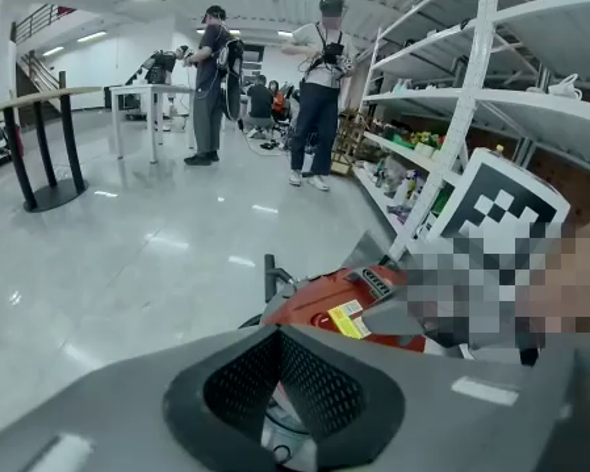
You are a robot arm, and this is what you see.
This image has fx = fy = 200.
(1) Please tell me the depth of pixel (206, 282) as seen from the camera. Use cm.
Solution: 76.2
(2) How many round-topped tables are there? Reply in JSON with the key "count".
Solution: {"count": 1}
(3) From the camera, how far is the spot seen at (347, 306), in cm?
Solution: 29.4
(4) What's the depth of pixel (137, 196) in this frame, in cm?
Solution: 112.5
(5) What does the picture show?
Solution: A wide-angle view of a bright indoor workspace with a shiny floor, people standing near tables, white shelves holding various items, and a red and dark grey object in front of the gripper.
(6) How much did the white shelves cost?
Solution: Can't tell from the photo.
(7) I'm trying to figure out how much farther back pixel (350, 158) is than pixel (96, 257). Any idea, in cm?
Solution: 179.6
